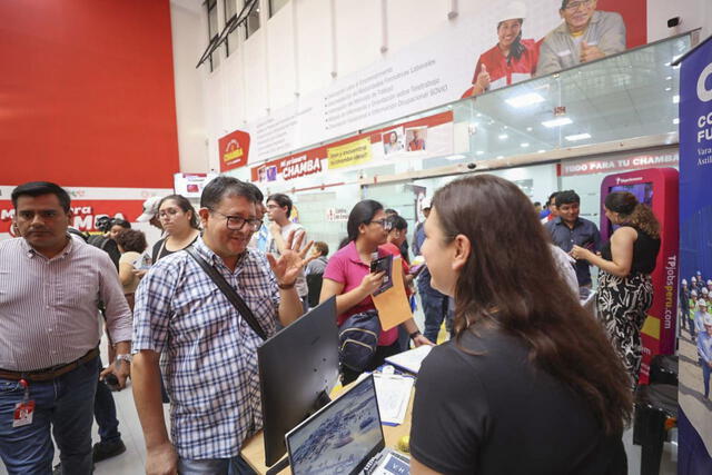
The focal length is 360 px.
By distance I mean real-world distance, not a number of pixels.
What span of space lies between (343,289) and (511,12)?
3.50 meters

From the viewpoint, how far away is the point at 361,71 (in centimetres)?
550

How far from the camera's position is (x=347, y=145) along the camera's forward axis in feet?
19.1

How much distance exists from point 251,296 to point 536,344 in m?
1.06

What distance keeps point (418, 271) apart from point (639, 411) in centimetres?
199

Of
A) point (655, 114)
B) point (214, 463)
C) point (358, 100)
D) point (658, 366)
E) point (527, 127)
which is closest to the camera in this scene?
point (214, 463)

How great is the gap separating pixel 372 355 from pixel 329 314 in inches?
30.8

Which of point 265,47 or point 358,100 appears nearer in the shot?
point 358,100

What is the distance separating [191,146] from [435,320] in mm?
8652

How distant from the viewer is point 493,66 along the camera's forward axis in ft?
12.7

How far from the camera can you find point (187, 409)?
121 centimetres

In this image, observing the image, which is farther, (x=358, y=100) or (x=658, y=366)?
(x=358, y=100)

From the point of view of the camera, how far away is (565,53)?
3369 mm

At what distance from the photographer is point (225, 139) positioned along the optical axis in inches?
361

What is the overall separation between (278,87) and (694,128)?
6.89m

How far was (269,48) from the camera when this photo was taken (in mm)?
7461

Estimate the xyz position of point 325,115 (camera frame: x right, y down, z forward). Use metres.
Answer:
(-0.53, -2.11, 6.16)

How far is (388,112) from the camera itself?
16.7 ft

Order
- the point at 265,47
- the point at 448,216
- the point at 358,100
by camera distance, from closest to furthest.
the point at 448,216
the point at 358,100
the point at 265,47

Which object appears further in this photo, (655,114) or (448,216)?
(655,114)

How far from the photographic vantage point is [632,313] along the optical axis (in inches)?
112

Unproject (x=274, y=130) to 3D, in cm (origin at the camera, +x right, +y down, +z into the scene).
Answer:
(-169, -221, 739)

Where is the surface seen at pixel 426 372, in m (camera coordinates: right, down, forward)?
(0.13, 0.25, 0.67)
